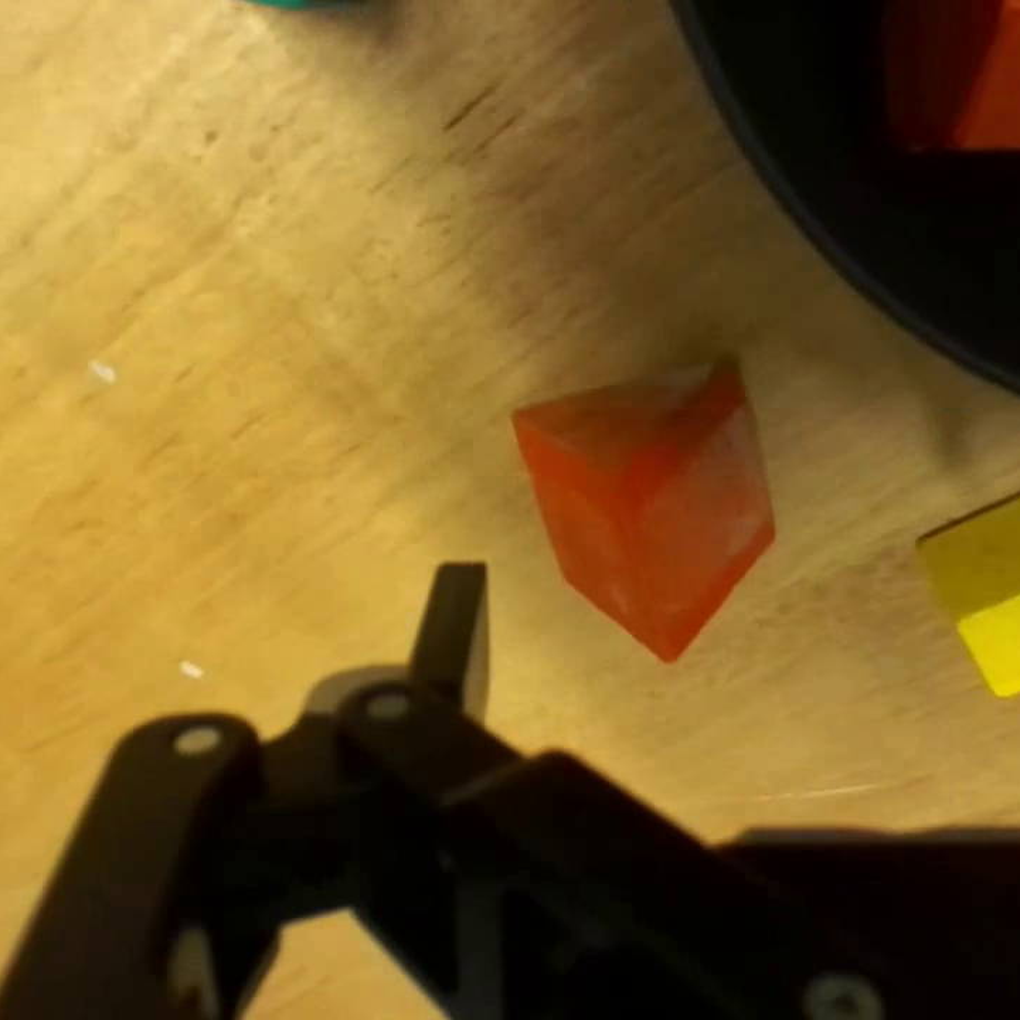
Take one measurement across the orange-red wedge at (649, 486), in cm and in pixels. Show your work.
Actual span ≈ 5.0 cm
Opposite edges: (624, 383), (689, 643)
Span in pixels = sqrt((689 - 624)^2 + (643 - 383)^2) = 268 px
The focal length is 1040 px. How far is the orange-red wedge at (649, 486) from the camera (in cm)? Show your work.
Distance from the camera = focal length * actual span / span in pixels = 1040 * 5.0 / 268 = 19.4 cm
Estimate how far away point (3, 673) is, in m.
0.25
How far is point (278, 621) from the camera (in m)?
0.23
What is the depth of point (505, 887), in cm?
9.1
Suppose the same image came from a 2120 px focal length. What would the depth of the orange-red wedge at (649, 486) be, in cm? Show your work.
Distance from the camera = focal length * actual span / span in pixels = 2120 * 5.0 / 268 = 39.6 cm
